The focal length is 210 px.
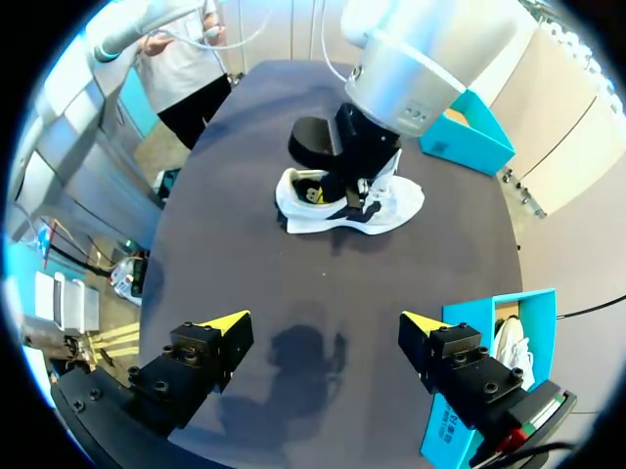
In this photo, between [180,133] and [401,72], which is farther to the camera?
[180,133]

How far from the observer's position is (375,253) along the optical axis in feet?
1.267

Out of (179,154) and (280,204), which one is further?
(179,154)

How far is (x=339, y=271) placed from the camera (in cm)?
37.0

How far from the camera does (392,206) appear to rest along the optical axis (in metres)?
0.358

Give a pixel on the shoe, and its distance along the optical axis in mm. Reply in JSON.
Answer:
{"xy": [391, 208], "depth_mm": 361}

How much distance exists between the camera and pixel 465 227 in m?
0.427

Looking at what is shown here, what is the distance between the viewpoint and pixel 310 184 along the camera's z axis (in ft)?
1.138

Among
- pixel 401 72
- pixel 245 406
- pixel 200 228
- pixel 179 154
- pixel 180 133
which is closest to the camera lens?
pixel 401 72

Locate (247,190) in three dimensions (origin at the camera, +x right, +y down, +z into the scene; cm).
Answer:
(-16.9, -10.9, 41.3)

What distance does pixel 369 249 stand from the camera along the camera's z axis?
38.8 cm

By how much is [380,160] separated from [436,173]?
0.360m

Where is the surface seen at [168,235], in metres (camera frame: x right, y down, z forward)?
(-0.352, -0.010, 0.362)

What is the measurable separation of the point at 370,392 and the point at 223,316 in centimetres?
30.1

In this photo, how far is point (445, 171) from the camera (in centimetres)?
48.4

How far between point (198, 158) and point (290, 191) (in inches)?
13.72

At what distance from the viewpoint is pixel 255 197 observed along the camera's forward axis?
40.8 cm

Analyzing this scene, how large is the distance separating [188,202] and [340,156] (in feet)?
1.252
